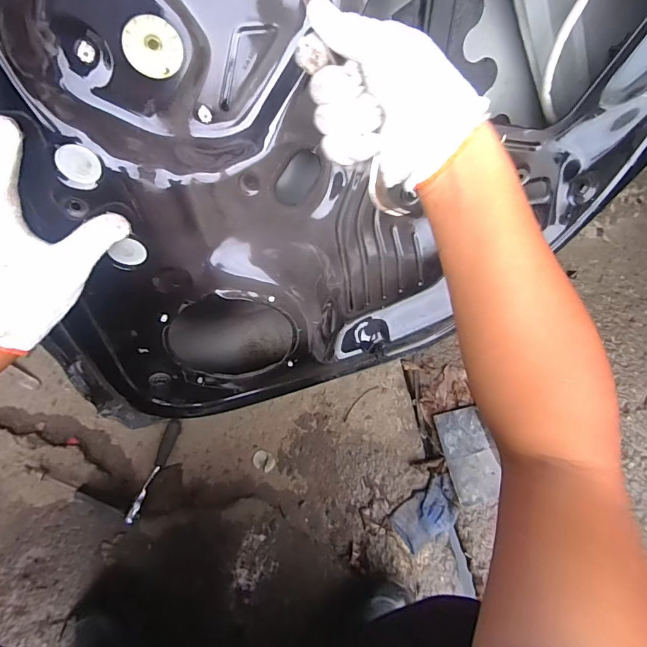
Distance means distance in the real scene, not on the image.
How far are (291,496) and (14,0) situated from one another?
25.46 inches

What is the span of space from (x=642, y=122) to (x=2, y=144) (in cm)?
63.1

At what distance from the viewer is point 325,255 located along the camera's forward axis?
1.500 ft

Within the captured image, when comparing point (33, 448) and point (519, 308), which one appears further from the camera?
point (33, 448)

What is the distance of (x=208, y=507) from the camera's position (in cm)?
65.6

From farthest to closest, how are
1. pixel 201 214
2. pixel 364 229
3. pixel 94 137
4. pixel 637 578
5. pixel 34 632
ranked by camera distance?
pixel 34 632 → pixel 364 229 → pixel 201 214 → pixel 94 137 → pixel 637 578

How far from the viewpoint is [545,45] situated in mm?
433

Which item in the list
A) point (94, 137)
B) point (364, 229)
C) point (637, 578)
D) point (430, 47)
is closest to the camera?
point (637, 578)

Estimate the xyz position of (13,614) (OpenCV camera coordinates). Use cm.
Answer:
(-42.2, 39.2, 62.4)

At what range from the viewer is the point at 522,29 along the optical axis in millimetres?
430

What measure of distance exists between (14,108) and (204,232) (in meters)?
0.16

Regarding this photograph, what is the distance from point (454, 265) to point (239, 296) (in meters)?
0.23

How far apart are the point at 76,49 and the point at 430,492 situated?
68.5 cm

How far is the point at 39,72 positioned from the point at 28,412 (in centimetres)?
58.0

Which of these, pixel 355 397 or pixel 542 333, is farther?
pixel 355 397

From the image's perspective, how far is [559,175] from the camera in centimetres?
47.1

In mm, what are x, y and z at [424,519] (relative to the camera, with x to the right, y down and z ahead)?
(159, 297, 654)

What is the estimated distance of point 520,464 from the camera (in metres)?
0.29

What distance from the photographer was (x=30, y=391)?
69.3 cm

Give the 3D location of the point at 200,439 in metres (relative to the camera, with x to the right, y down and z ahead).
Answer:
(-0.193, 0.179, 0.680)

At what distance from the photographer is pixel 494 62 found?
46.5 centimetres

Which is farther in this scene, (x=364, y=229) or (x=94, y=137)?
(x=364, y=229)

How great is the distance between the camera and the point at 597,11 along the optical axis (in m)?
0.45
